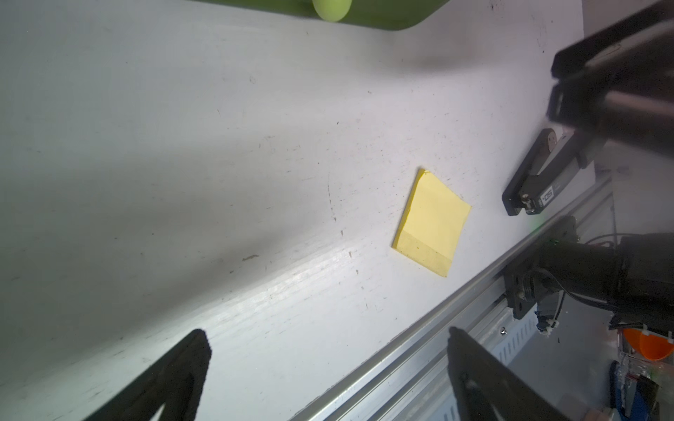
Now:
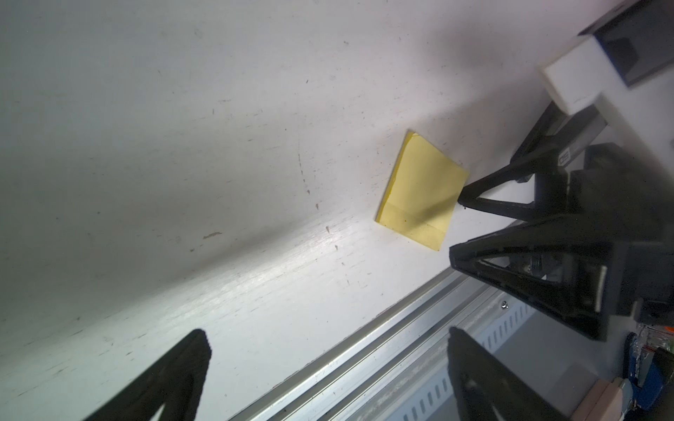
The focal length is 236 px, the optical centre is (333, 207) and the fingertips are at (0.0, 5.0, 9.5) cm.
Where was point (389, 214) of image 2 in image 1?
[404, 241]
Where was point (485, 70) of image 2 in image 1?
[479, 119]
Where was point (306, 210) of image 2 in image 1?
[332, 236]
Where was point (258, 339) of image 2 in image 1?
[284, 362]
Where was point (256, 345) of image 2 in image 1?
[282, 368]
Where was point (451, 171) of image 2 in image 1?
[455, 204]
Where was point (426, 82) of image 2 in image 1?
[432, 126]
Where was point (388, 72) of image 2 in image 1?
[402, 117]
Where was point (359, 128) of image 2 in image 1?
[379, 163]
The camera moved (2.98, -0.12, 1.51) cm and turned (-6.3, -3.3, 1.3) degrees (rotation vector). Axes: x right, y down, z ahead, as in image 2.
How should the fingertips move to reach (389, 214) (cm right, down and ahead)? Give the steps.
Same point in image 1: (404, 241)
Lens distortion: small
Without the rotation = (404, 241) rotated by (6.3, 3.3, -1.3) degrees = (419, 213)
Shift in x = 419 − 389 = 30 px
Pixels from centre = 419 − 333 = 86 px
Depth = (focal length × move right − pixels from centre × move ahead) / shift = (236 × 2.98 − 86 × 1.51) / 30 = (703.28 − 129.86) / 30 = 573.42 / 30 = 19.1 cm
Right of the camera = (x − centre x) × depth / focal length = (389 − 333) × 19.1 / 236 = 4.5 cm
Down from the camera = (y − centre y) × depth / focal length = (214 − 207) × 19.1 / 236 = 0.6 cm
From the fingertips = (right, down, depth) − fingertips = (4.5, 0.6, 19.1) − (0.0, 5.0, 9.5) = (4.5, -4.4, 9.6) cm
Between the fingers? no
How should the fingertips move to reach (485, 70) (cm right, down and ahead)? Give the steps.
Same point in image 1: (479, 119)
Lens distortion: small
Without the rotation = (479, 119) rotated by (6.3, 3.3, -1.3) degrees = (504, 80)
Shift in x = 504 − 485 = 19 px
Pixels from centre = 504 − 333 = 171 px
Depth = (focal length × move right − pixels from centre × move ahead) / shift = (236 × 2.98 − 171 × 1.51) / 19 = (703.28 − 258.21) / 19 = 445.07 / 19 = 23.4 cm
Right of the camera ≈ 15.1 cm
Down from the camera ≈ -12.8 cm
From the fingertips = (right, down, depth) − fingertips = (15.1, -12.8, 23.4) − (0.0, 5.0, 9.5) = (15.1, -17.8, 13.9) cm
Between the fingers? no
